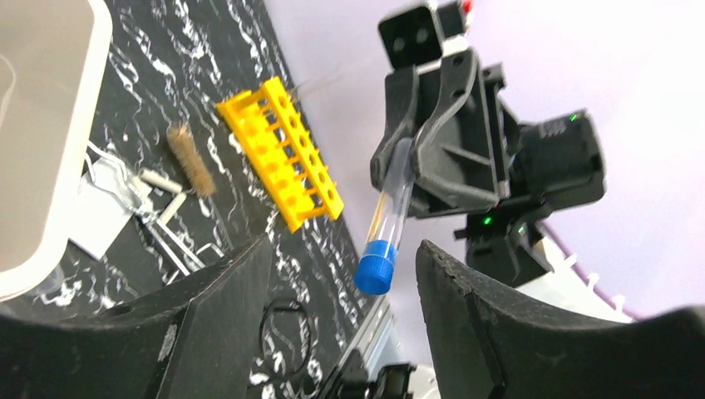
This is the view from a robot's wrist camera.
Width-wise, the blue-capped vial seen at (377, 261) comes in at 1.2 centimeters.
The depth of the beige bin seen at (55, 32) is 24.8 centimeters.
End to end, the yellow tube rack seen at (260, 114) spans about 22.3 centimeters.
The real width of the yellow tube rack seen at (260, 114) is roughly 10.3 centimeters.
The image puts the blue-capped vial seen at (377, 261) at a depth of 12.0 centimeters.
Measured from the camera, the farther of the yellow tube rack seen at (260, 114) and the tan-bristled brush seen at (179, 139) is the yellow tube rack.
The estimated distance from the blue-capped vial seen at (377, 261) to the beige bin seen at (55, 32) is 28.5 centimeters.
